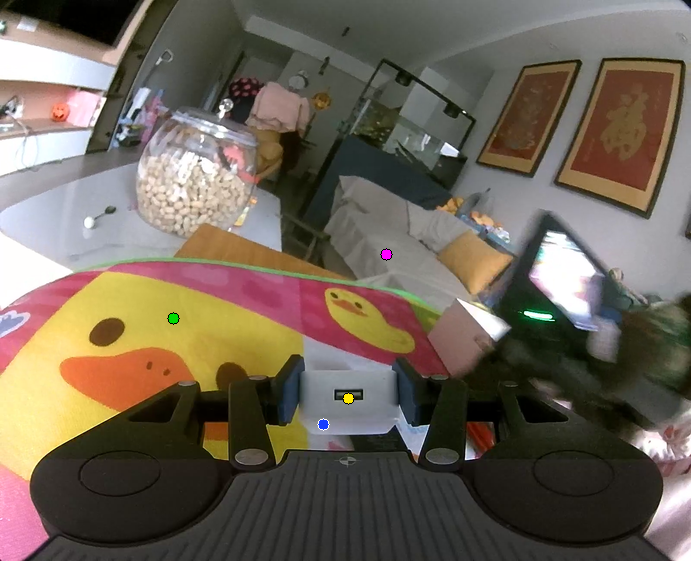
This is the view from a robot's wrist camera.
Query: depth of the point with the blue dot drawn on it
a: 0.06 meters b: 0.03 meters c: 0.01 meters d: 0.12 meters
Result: d
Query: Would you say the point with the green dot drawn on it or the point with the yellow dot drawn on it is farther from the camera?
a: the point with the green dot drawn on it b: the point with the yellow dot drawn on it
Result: a
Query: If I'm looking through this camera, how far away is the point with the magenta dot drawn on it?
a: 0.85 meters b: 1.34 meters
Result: b
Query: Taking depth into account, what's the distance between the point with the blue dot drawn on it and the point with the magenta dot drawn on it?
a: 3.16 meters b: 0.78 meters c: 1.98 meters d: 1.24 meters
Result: d
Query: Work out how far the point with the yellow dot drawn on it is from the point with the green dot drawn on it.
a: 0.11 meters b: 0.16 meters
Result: b
